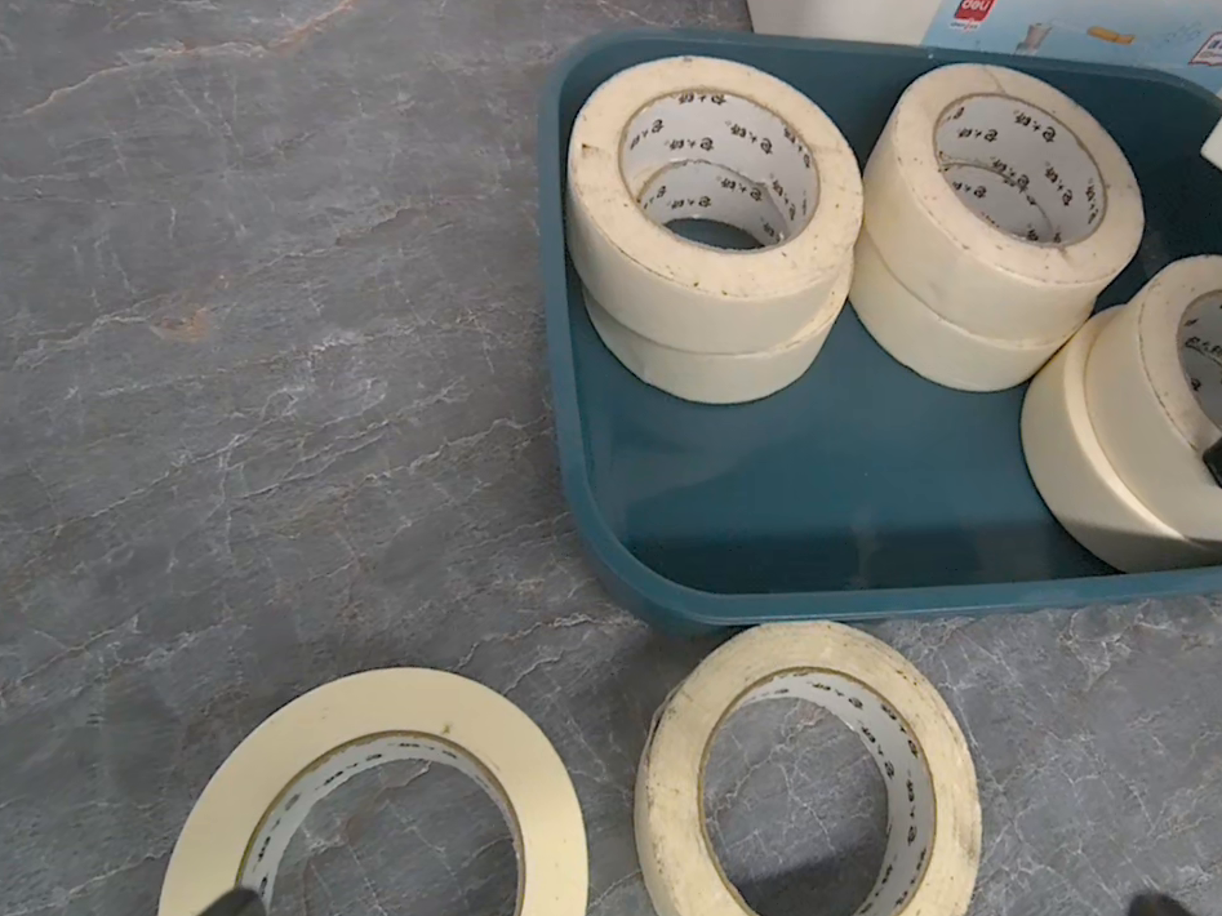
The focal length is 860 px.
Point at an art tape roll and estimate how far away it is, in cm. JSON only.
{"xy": [814, 662], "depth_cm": 30.0}
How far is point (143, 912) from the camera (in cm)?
26.2
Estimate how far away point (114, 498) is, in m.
0.315
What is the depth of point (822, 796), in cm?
31.6
